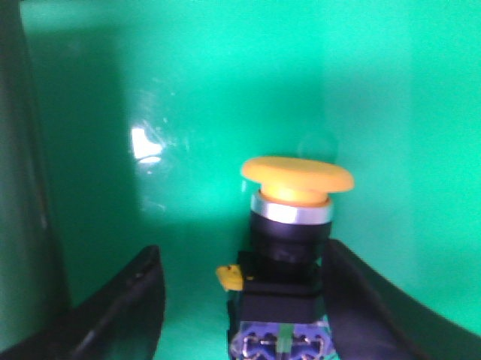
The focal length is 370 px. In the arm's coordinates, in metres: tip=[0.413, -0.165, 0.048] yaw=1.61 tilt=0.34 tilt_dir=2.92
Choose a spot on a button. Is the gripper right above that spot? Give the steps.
Button: pixel (294, 224)
Spot straight below the gripper: (245, 271)
Gap right in the image ≈ 0.016 m
Gap up in the image ≈ 0.014 m
Image right, in the arm's axes = (cos(yaw), sin(yaw)) = (cos(1.61), sin(1.61)) = (-0.039, 0.999)
Image up, in the arm's axes = (-sin(yaw), cos(yaw)) = (-0.999, -0.039)
Move = gap right × image right + gap up × image up = 0.016 × (-0.039, 0.999) + 0.014 × (-0.999, -0.039) = (-0.015, 0.015) m
Target = tip + move = (0.413, -0.165) + (-0.015, 0.015) = (0.398, -0.150) m
Length of the move = √((-0.015)² + 0.015²) = 0.021 m
Lined up (within 0.02 m)? 0.021 ≥ 0.02, so no
